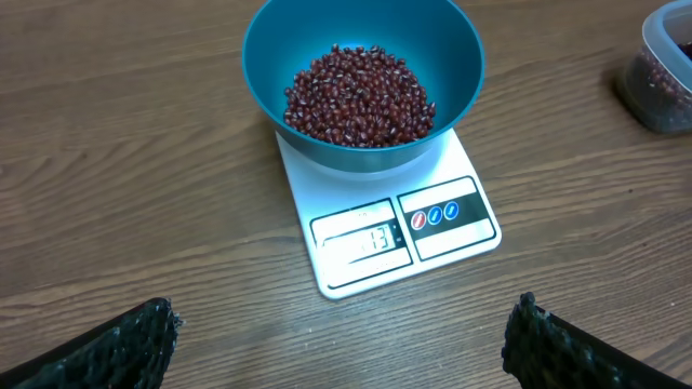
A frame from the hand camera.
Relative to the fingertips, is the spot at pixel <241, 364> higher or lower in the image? Lower
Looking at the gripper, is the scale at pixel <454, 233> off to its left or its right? Right
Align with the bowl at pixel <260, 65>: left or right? Left
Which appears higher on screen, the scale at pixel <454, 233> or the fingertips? The scale at pixel <454, 233>
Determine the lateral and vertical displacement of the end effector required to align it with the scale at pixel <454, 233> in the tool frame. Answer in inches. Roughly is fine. Right: 3 in, down: 3 in
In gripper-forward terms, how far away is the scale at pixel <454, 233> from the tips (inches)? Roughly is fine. About 7 in
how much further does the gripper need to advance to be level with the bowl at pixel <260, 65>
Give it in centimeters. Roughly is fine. About 20 cm
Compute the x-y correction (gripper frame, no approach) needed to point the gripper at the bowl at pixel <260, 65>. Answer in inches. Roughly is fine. Left: 2 in, up: 2 in
